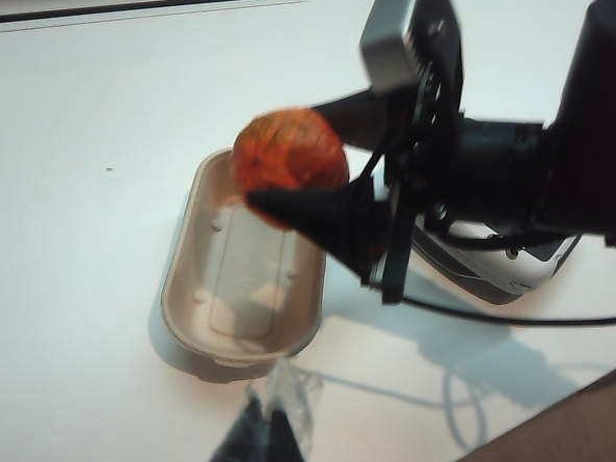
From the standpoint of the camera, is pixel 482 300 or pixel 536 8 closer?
pixel 482 300

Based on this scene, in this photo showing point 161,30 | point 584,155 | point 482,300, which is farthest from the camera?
point 161,30

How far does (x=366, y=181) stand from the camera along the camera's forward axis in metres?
0.24

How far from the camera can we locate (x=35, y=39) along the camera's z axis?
49.6 centimetres

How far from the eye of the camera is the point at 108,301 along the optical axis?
1.194ft

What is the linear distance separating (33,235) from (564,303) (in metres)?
0.47

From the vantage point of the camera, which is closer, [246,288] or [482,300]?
[246,288]

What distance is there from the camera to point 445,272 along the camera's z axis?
0.43 metres

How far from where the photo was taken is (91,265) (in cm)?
37.7

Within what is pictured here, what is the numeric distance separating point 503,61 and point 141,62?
0.46 metres

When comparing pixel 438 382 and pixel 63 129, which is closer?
pixel 438 382

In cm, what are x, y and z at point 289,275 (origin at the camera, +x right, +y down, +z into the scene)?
(-1.6, 3.8, 40.2)

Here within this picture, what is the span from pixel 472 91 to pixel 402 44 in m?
0.43

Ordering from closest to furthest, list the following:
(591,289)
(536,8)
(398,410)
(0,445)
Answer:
(0,445)
(398,410)
(591,289)
(536,8)

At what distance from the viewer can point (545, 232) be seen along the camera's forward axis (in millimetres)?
251

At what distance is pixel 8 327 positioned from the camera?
340 millimetres

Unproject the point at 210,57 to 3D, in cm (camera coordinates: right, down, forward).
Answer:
(-11.0, -19.5, 53.1)

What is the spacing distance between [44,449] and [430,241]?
0.33m

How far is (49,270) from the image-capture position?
36.8 centimetres

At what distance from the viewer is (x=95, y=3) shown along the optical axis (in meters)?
0.54

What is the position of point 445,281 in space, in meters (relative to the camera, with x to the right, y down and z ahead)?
(0.125, 0.047, 0.431)

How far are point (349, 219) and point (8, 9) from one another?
496 mm

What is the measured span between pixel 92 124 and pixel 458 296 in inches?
14.85
